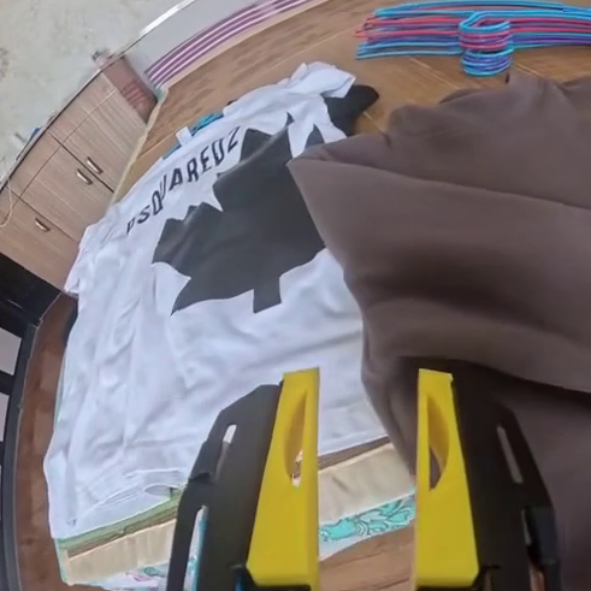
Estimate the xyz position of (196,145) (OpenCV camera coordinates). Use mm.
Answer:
(-196, -289, 630)

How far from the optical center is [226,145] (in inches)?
21.55

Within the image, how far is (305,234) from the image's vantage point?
346 millimetres

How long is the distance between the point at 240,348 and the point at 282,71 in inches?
32.72

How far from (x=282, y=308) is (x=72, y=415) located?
1.196 feet

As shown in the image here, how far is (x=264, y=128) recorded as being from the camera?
49.8 cm

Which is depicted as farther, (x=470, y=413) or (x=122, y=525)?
(x=122, y=525)

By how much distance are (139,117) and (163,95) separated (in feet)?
0.872

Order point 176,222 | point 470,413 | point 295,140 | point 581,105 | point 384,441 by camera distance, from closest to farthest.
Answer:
point 470,413 → point 384,441 → point 581,105 → point 295,140 → point 176,222

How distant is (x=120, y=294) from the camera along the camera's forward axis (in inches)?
19.97

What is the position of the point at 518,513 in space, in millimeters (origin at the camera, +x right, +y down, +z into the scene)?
(48, 47, 53)

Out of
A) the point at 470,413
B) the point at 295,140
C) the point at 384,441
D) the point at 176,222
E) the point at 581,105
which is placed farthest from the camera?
the point at 176,222

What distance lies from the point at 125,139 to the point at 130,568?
1.738 m

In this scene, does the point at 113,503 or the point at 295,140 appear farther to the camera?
the point at 295,140

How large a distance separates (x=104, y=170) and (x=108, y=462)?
168.3 centimetres

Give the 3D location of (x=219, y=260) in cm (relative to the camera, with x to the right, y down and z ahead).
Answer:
(-8.6, -4.1, 39.2)

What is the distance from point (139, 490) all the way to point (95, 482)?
9.1 cm

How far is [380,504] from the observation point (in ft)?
0.626

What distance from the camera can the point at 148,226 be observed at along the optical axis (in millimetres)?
583

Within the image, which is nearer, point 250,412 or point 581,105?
point 250,412

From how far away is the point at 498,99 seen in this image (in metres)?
0.301

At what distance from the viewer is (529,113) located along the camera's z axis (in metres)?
0.280

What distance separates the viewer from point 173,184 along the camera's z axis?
596 millimetres
